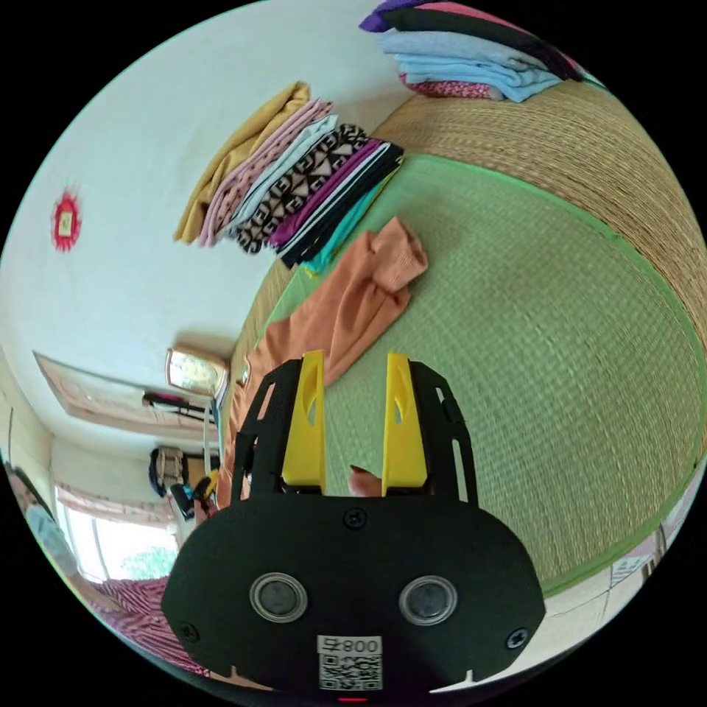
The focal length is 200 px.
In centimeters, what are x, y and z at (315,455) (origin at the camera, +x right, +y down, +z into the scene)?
(-1.2, 3.3, 6.8)

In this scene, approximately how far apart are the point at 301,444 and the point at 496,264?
23.2cm

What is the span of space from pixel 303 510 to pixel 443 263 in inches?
10.15

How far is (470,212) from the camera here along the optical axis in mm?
186

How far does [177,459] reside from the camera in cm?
138.0

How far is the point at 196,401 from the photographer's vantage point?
3.474 ft

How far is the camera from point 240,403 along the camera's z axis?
0.682 meters

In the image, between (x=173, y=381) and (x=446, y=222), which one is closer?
(x=446, y=222)

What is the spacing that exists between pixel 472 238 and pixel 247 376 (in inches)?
28.75

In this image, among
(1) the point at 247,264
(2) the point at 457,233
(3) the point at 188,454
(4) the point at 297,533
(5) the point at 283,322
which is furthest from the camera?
(3) the point at 188,454

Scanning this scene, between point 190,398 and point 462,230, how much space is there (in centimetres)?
144.1

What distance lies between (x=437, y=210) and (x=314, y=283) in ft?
1.031

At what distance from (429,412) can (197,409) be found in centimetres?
143.7

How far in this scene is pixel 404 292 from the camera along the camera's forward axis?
23.5cm

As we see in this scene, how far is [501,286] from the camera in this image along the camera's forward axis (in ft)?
0.524

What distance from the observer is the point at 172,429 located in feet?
4.540

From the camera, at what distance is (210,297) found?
2.280 feet

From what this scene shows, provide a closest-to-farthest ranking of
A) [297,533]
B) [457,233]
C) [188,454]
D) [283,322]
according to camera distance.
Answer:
1. [297,533]
2. [457,233]
3. [283,322]
4. [188,454]

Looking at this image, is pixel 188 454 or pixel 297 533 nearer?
pixel 297 533

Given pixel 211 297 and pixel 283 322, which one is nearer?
pixel 283 322

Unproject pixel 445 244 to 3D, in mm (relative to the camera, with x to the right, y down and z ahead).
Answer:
(116, -144, 210)

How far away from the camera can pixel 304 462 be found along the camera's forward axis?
6.5 cm

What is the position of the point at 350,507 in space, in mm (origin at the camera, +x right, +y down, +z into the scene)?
(0, 39, 47)
